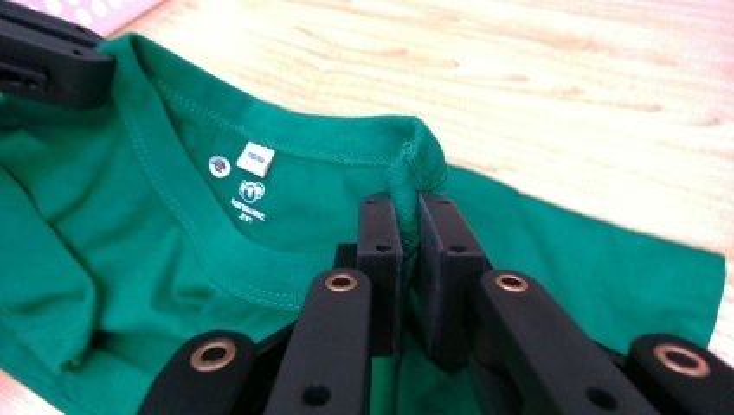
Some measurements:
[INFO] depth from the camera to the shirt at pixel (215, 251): 15.7cm
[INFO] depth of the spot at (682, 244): 18.3cm
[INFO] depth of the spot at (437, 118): 24.2cm
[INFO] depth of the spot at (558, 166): 21.5cm
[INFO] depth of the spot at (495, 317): 6.3cm
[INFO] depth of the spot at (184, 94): 14.4cm
